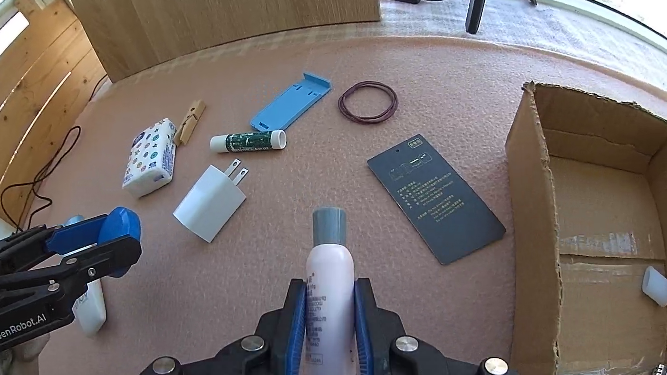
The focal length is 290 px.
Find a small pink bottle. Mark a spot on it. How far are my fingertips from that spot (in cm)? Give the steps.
Where the fingertips would meet: pixel (331, 293), depth ≈ 12.9 cm
Small pink bottle: pixel (330, 286), depth ≈ 11.5 cm
Forward = object depth - fingertip depth = 11.5 - 12.9 = -1.4 cm
Right of the fingertips ≈ 0.0 cm
Down from the fingertips ≈ -0.7 cm
Distance = √(forward² + right² + down²) = √((-1.4)² + 0.0² + (-0.7)²) = 1.6 cm
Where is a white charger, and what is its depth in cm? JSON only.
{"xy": [211, 206], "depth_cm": 19.6}
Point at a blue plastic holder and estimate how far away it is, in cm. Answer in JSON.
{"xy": [290, 108], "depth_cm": 25.6}
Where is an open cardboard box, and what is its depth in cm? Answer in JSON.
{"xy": [532, 187], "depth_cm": 12.9}
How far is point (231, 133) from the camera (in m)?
0.265
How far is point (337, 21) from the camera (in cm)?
32.4
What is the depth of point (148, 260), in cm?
22.3
